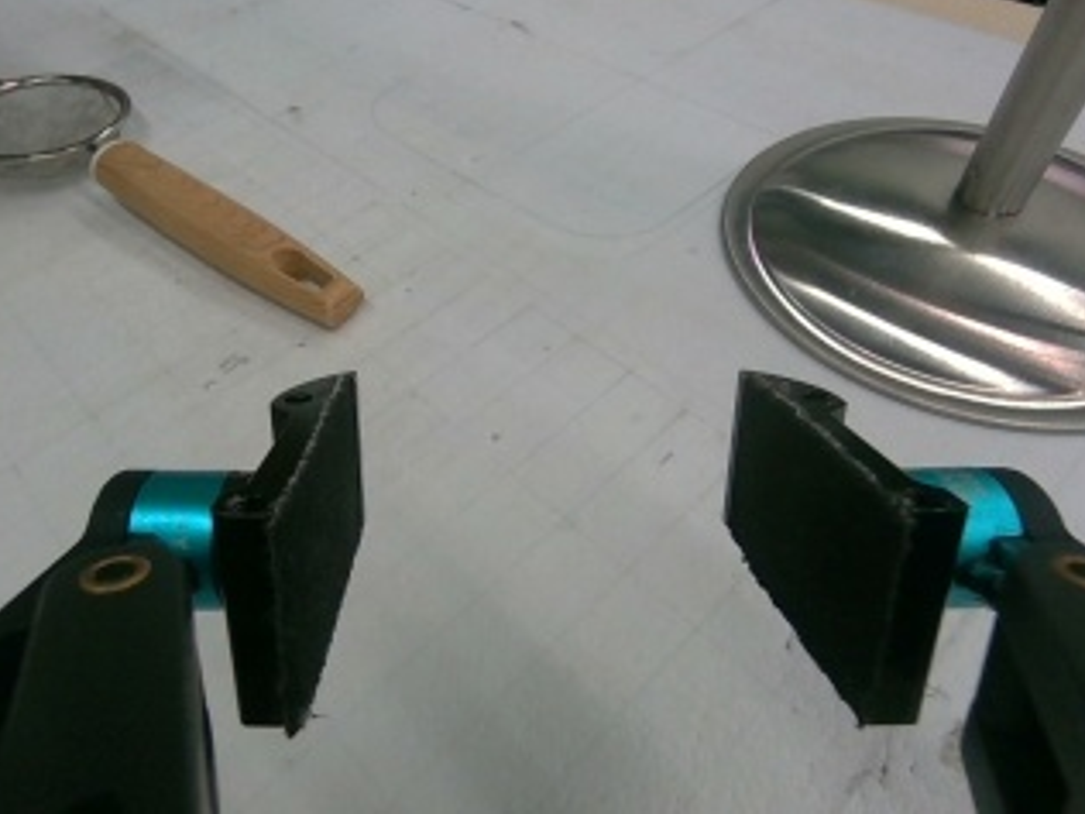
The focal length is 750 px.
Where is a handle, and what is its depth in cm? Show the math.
Position in the image: (231, 238)
Endpoints: (208, 263), (241, 207)
Size in the image = sqrt((241 - 208)^2 + (263 - 207)^2) = 65 px
Real size ≈ 2.1 cm
Depth = focal length * real size / size in the image = 750 * 2.1 / 65 = 24.2 cm
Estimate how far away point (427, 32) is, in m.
0.357
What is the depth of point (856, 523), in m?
0.077
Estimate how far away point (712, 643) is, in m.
0.162
